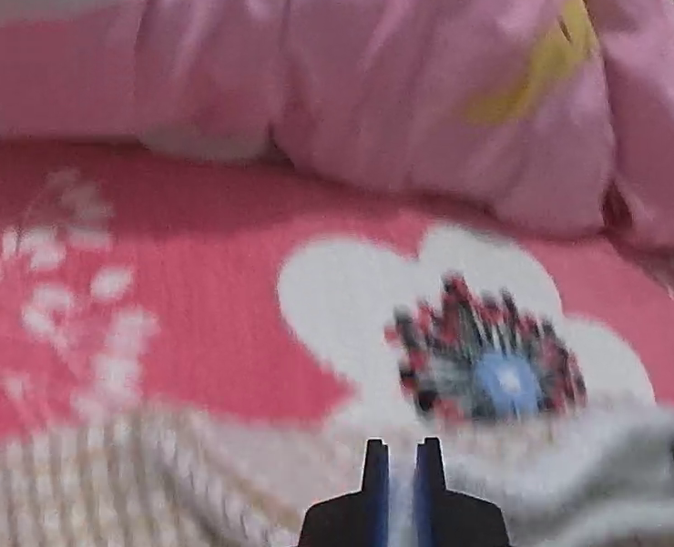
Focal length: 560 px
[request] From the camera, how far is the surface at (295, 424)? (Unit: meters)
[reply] The surface at (295, 424) lies at roughly 0.243m from the camera.
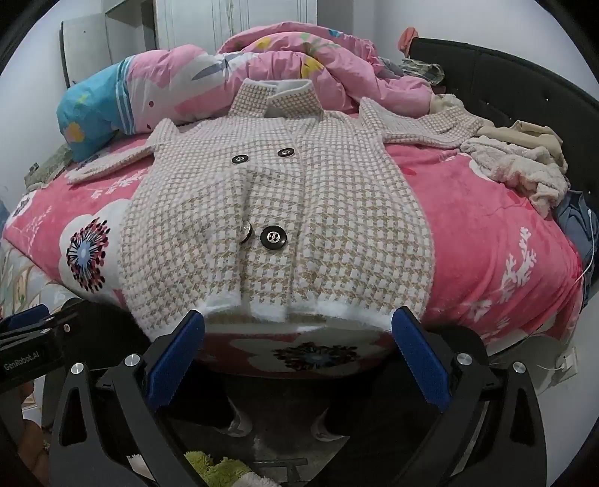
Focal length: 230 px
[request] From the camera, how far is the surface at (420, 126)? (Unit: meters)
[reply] The surface at (420, 126) lies at roughly 0.514m from the camera.
